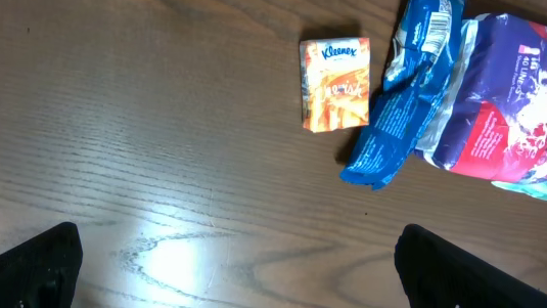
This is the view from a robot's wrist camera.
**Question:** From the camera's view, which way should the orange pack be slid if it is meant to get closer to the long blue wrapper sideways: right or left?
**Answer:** Right.

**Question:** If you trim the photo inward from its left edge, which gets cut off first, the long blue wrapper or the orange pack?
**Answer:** The orange pack.

